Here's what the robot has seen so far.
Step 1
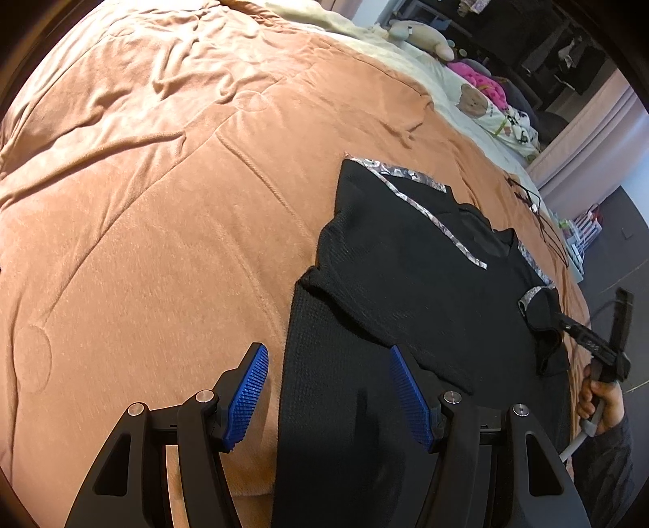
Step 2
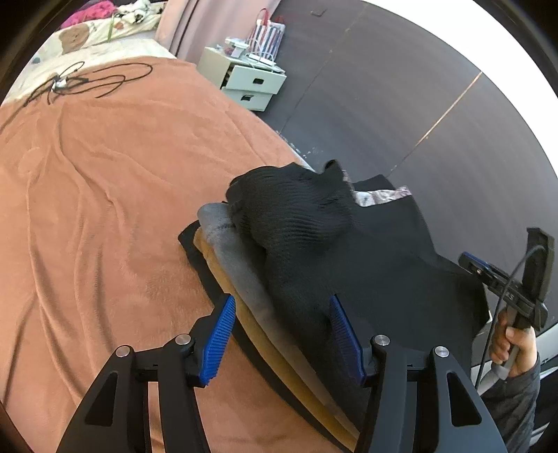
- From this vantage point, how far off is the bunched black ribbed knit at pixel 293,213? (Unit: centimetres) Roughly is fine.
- 13 cm.
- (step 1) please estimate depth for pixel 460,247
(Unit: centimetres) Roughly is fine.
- 28 cm.
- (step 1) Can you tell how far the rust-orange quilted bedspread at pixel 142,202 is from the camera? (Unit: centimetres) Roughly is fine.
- 16 cm.
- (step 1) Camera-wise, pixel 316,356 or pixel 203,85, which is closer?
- Pixel 316,356.
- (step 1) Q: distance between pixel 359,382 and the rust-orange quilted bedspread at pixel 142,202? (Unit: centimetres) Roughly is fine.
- 22 cm.
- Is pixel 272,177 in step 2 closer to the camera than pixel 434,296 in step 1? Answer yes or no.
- Yes.
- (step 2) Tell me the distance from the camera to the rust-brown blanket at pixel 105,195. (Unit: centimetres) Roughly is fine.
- 18 cm.
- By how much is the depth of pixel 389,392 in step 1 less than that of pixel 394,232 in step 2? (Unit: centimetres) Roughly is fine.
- 6 cm.
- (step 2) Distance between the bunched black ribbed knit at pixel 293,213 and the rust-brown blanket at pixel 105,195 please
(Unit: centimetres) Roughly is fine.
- 21 cm.
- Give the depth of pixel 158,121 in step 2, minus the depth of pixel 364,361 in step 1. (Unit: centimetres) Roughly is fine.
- 9 cm.
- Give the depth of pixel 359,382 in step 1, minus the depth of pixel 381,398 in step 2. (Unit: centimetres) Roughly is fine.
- 11 cm.
